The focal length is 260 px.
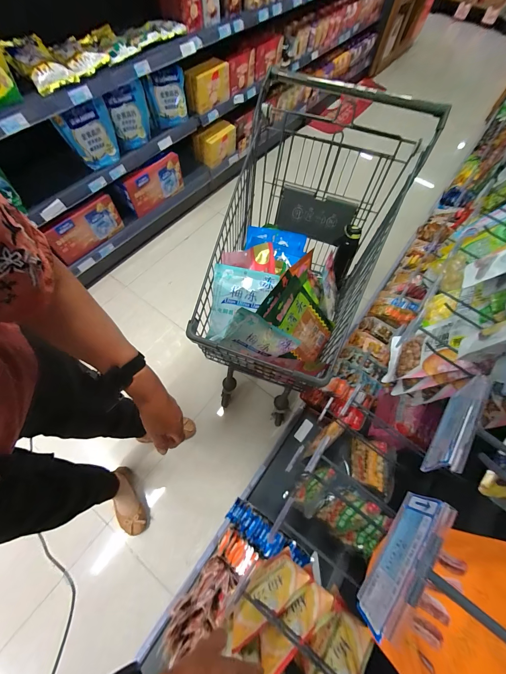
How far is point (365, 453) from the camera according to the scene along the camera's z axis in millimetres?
890

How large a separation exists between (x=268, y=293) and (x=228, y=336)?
153 millimetres

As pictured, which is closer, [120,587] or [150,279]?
[120,587]

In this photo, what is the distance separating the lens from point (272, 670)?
43.4 centimetres

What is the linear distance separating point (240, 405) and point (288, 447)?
35.7cm

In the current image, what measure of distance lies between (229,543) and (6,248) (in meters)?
0.91

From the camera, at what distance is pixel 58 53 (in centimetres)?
101.8

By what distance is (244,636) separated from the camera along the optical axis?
44.6 centimetres

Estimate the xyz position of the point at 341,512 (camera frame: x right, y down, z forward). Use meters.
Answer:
(0.276, 0.546, 0.809)

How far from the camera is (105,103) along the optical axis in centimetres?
117.3

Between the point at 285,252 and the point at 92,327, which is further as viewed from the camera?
the point at 285,252

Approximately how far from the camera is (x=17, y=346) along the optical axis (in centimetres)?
38.0

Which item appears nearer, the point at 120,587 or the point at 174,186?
the point at 120,587

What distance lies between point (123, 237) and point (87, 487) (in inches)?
52.13

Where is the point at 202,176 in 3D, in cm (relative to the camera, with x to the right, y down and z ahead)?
(-34.0, -108.3, 175.9)

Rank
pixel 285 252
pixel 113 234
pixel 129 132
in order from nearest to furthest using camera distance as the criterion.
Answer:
1. pixel 285 252
2. pixel 129 132
3. pixel 113 234

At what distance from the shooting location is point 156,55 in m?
1.17

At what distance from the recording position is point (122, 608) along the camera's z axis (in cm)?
96.1

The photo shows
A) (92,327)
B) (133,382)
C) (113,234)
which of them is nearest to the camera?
(92,327)

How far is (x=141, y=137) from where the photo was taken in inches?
51.30

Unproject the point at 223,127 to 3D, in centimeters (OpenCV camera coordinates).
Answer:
(-18.5, -129.6, 161.3)

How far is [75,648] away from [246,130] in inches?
101.76

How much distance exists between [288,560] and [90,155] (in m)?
1.69
